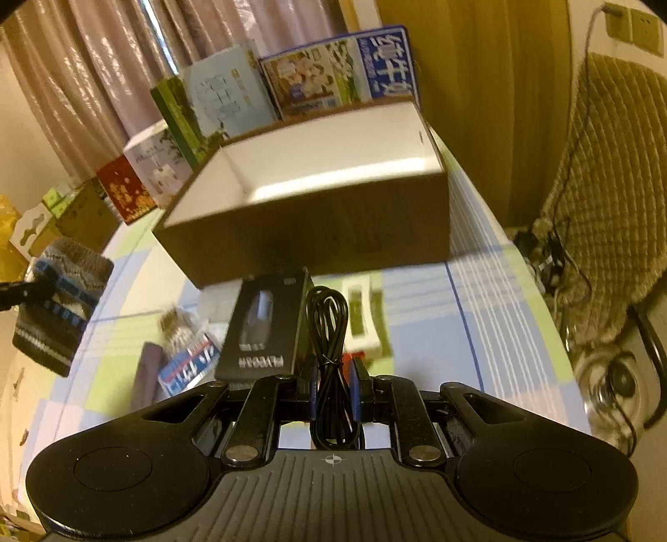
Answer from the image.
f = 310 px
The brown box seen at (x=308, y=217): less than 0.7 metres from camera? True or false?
True.
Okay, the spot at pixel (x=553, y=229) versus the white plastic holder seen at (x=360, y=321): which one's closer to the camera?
The white plastic holder seen at (x=360, y=321).
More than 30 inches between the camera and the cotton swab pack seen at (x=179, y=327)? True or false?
False.
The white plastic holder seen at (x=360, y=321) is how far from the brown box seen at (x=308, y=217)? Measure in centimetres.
11 centimetres.
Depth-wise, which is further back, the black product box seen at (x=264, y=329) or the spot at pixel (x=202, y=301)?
The spot at pixel (x=202, y=301).
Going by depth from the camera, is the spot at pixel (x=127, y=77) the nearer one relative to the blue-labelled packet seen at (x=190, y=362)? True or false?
False.
